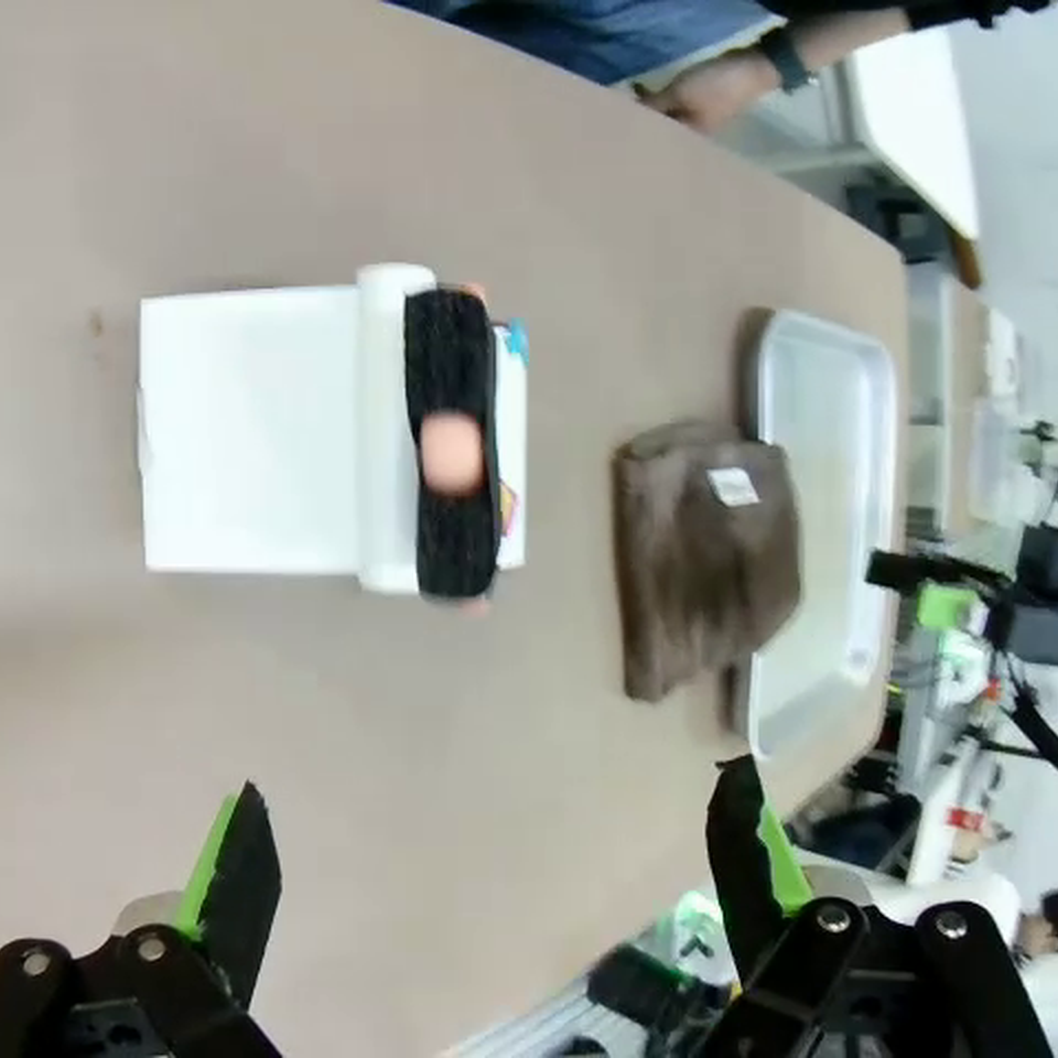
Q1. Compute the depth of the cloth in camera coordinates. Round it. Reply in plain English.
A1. It's 49 centimetres away.

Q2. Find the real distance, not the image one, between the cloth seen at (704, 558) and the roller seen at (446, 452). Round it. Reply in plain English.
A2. Somewhere around 34 centimetres.

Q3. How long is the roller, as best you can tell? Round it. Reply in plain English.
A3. Roughly 8 centimetres at its longest.

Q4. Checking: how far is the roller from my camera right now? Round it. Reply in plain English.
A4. That's 20 centimetres.

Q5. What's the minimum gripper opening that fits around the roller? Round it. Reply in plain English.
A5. That'd be about 2 centimetres.

